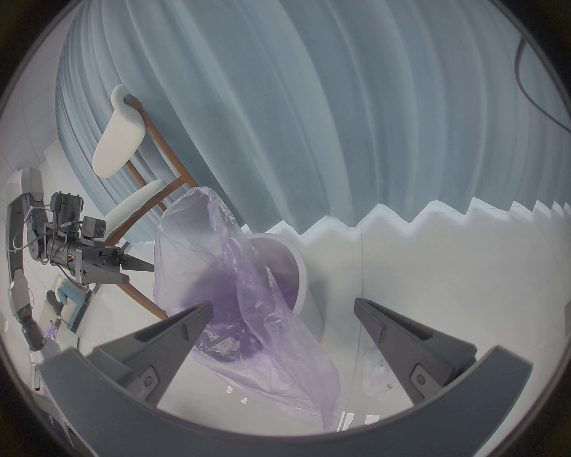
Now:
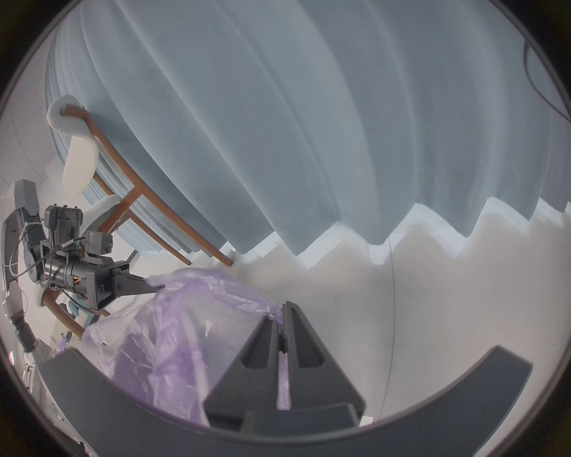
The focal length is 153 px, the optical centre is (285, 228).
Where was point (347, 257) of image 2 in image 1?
[333, 235]
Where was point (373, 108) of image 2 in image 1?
[350, 151]
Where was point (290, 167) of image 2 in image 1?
[303, 177]
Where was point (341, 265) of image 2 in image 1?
[329, 240]
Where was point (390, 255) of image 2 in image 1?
[360, 235]
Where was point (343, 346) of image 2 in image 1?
[332, 284]
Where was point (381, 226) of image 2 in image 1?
[353, 214]
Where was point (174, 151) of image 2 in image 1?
[222, 155]
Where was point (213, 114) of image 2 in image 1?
[267, 142]
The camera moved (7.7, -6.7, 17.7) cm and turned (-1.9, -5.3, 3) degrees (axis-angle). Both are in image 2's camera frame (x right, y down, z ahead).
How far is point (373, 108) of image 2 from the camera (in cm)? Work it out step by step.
In image 1: (350, 151)
Lens distortion: too large to triangulate
Depth ≈ 14.1 cm
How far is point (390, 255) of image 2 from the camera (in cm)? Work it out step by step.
In image 1: (360, 235)
Lens distortion: too large to triangulate
Depth ≈ 27.1 cm
